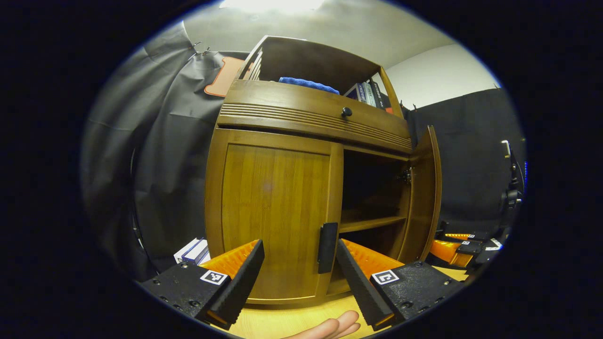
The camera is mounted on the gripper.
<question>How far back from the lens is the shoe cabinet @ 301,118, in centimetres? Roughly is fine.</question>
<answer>29 centimetres</answer>
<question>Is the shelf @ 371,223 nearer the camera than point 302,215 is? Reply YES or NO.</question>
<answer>NO</answer>
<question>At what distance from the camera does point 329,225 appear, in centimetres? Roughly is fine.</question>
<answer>25 centimetres</answer>
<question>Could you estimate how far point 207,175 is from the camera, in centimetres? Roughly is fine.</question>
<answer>23 centimetres</answer>
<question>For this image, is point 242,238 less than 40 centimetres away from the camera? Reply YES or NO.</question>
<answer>YES</answer>
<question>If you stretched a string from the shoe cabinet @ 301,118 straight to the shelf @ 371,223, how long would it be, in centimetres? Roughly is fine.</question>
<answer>35 centimetres</answer>
